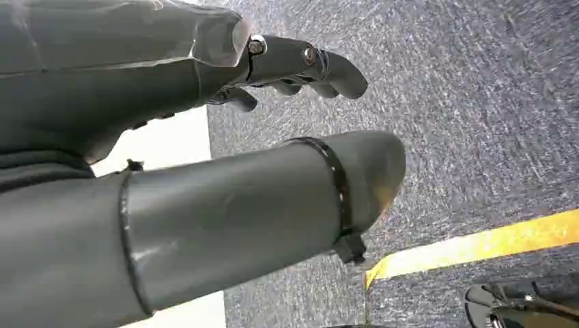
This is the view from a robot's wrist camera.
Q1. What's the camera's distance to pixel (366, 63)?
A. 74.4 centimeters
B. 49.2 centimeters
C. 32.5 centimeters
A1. A

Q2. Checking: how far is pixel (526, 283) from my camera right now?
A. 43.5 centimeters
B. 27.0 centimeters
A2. A

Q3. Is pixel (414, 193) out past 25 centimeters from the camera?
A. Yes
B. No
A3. A

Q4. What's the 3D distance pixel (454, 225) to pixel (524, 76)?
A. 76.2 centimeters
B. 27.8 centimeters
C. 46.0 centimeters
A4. B

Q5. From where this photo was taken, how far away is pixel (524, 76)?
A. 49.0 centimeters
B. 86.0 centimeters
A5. A

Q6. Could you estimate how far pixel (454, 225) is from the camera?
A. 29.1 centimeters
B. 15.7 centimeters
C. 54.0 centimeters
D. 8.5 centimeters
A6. C

